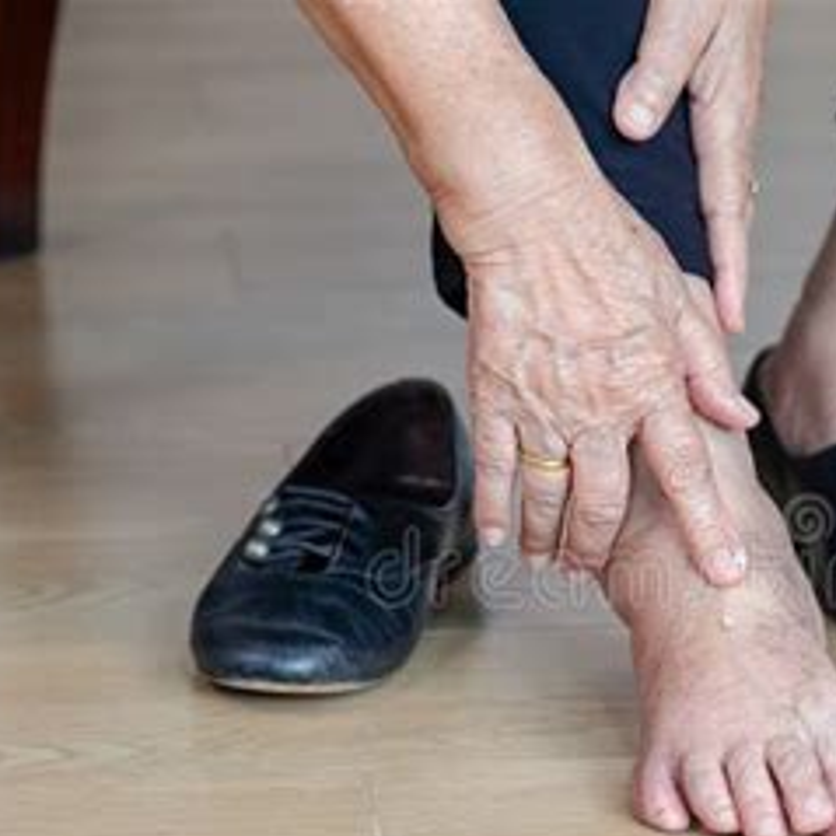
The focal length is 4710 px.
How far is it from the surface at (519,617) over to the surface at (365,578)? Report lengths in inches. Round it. about 4 inches
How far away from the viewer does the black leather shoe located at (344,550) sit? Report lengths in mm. about 2068 millimetres
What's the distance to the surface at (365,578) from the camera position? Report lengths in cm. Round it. about 206 centimetres
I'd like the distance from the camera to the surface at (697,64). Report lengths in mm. about 1929 millimetres
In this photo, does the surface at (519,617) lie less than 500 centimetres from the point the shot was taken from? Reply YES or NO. YES
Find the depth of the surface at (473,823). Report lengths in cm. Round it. about 191 centimetres
